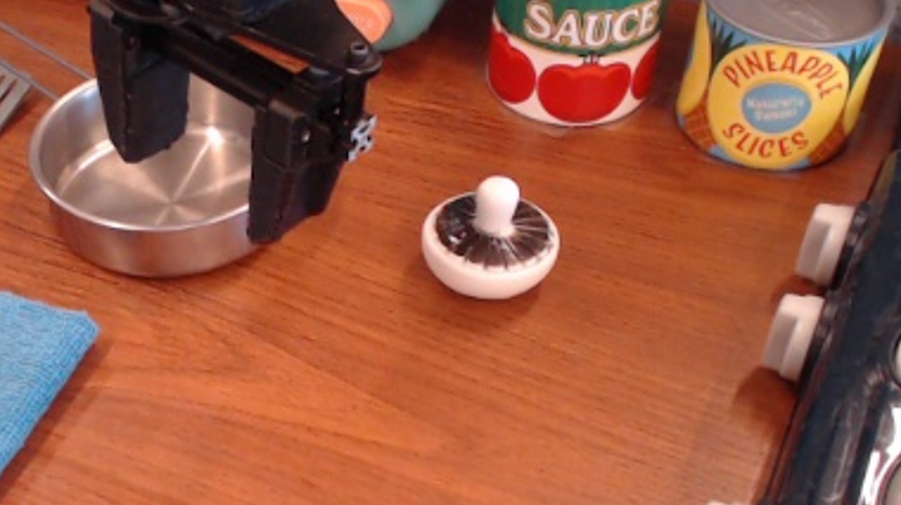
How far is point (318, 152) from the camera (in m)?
0.386
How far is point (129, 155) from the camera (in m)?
0.434
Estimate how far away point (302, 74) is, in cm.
37.6
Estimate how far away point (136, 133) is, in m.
0.431
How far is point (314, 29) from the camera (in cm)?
37.2
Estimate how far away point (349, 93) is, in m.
0.369
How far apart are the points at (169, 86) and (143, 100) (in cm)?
1.1
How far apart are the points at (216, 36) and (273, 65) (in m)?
0.020
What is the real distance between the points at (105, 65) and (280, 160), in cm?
6.8
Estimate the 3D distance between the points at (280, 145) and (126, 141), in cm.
6.8
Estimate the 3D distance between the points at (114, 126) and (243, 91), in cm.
5.2
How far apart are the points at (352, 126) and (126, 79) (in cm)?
7.7
